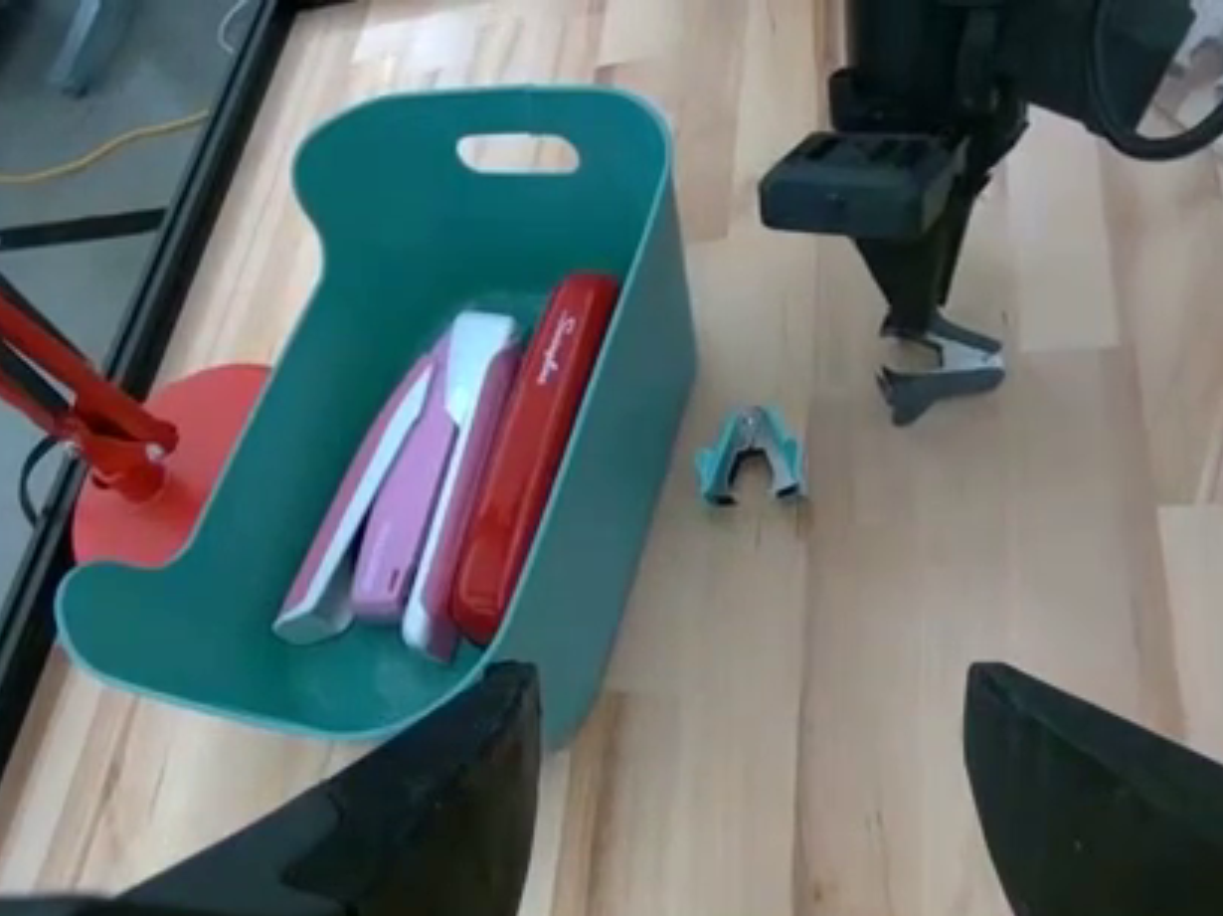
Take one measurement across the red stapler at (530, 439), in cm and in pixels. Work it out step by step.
Actual span ≈ 16.5 cm
Edges: (464, 632), (588, 271)
Apparent span = √((588 − 464)² + (632 − 271)²) = 382 px
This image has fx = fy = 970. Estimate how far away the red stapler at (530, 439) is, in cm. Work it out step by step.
Distance = focal length × actual span / apparent span = 970 × 16.5 / 382 = 41.9 cm
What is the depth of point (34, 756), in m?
0.461
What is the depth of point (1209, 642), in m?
0.353
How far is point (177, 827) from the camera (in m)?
0.426
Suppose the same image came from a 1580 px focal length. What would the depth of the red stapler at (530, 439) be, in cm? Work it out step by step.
Distance = focal length × actual span / apparent span = 1580 × 16.5 / 382 = 68.2 cm
